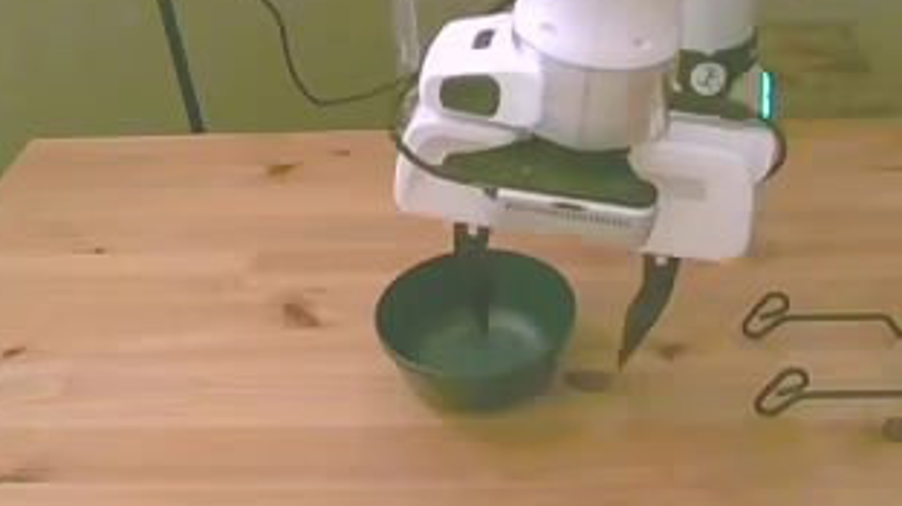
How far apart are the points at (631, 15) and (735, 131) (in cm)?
10.1
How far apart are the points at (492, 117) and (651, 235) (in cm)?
11.5
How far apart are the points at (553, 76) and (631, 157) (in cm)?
7.3
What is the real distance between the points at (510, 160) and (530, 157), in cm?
1.1
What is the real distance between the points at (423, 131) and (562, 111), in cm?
8.3
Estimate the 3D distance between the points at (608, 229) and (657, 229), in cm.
2.7
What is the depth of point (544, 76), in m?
0.554
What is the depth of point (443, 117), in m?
0.590
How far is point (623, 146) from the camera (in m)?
0.590
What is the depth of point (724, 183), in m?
0.599
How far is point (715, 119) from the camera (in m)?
0.595
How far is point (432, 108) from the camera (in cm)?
58.9
